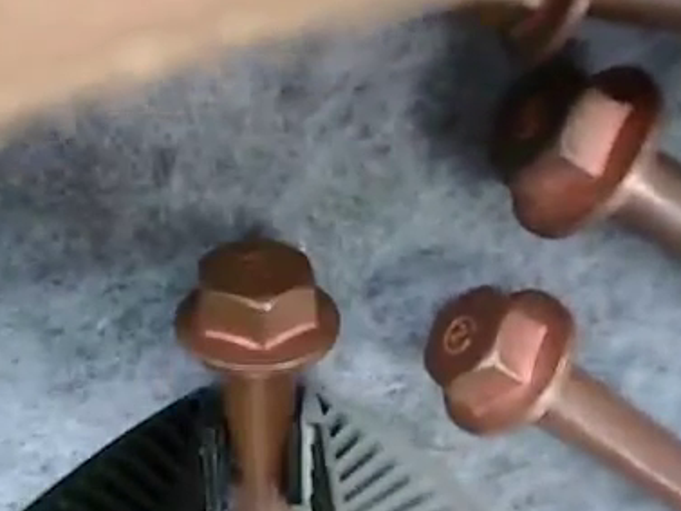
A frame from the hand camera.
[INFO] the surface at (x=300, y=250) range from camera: 9.3 centimeters.
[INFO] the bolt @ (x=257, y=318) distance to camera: 8.7 centimeters.
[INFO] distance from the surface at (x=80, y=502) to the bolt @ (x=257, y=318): 3.2 centimeters.
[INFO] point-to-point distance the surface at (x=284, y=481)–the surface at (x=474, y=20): 6.3 centimeters.
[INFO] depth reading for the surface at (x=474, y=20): 8.2 centimeters.
